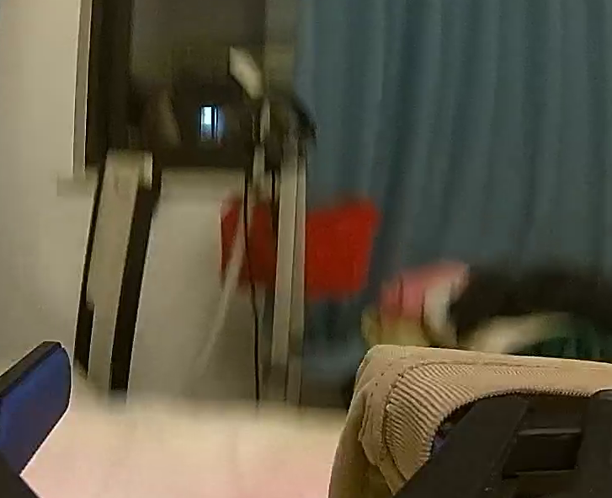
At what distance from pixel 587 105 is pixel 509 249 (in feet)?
1.532

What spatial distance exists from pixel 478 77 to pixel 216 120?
2.557 feet

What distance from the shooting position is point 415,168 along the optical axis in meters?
1.648

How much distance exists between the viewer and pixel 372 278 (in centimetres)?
170.6

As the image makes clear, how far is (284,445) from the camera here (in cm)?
64.9

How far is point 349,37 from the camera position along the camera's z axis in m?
1.592

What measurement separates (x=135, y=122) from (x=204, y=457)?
4.749 feet

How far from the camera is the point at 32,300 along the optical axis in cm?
182.1

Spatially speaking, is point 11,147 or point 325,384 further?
point 11,147

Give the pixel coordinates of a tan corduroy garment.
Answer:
(569, 377)

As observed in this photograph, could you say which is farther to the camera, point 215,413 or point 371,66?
point 371,66

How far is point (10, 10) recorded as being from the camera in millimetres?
1656

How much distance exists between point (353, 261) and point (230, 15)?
35.80 inches

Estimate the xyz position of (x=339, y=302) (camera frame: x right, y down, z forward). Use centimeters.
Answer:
(9.1, 14.1, 167.7)

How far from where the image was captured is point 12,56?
1.684 metres

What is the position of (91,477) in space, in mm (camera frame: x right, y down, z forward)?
(-195, 217, 540)

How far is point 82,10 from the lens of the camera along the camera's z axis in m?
1.672

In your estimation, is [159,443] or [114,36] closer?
[159,443]
